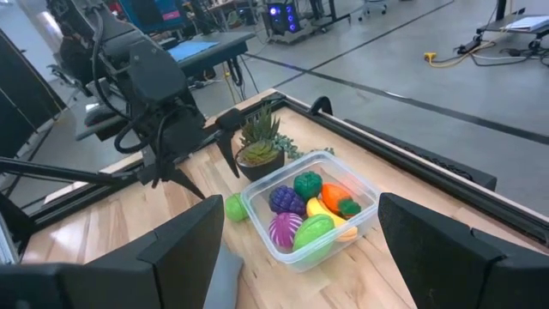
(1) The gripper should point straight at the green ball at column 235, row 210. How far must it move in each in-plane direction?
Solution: left by 8 centimetres, down by 20 centimetres
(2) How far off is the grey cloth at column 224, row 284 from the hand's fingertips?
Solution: about 31 centimetres
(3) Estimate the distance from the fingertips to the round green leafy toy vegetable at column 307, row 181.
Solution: about 36 centimetres
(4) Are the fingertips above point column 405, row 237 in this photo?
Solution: yes
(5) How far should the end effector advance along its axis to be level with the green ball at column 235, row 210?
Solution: about 32 centimetres
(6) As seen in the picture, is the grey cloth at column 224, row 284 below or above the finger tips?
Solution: below
